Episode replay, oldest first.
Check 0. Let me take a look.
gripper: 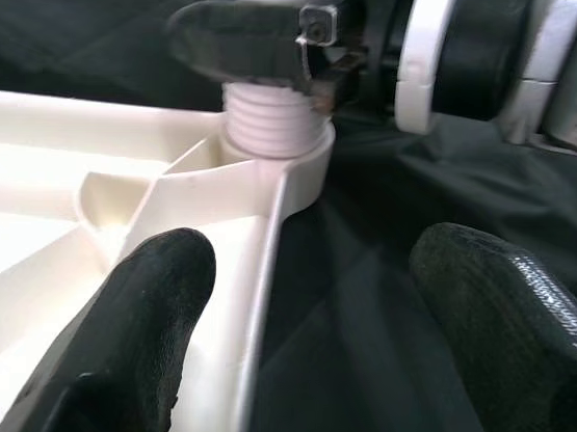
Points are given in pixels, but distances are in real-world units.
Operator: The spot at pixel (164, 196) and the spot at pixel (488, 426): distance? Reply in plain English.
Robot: Measured in 3D, the distance from the spot at pixel (164, 196) to the spot at pixel (488, 426) is 136 mm.
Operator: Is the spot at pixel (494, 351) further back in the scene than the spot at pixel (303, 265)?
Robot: no
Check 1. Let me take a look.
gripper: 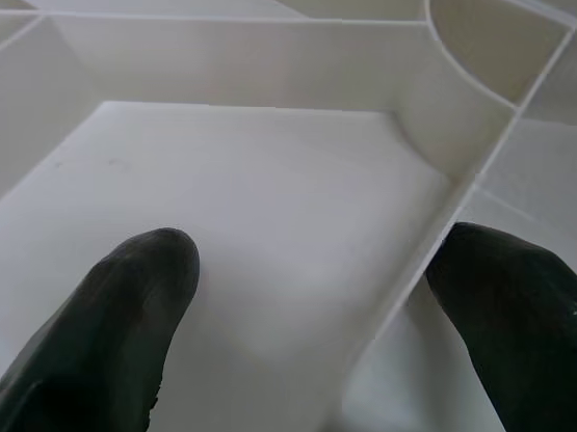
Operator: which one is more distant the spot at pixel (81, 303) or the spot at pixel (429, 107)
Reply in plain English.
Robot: Of the spot at pixel (81, 303) and the spot at pixel (429, 107), the more distant from the viewpoint is the spot at pixel (429, 107).
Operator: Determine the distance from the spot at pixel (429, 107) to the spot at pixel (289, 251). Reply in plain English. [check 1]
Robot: Going straight from the spot at pixel (429, 107) to the spot at pixel (289, 251) covers 55 mm.
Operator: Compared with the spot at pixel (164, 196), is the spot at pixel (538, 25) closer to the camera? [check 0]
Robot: yes
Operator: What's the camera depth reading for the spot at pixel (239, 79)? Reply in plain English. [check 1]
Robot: Measured from the camera, the spot at pixel (239, 79) is 134 mm away.
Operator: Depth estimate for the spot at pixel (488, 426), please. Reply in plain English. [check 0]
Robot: The estimated depth of the spot at pixel (488, 426) from the camera is 71 mm.
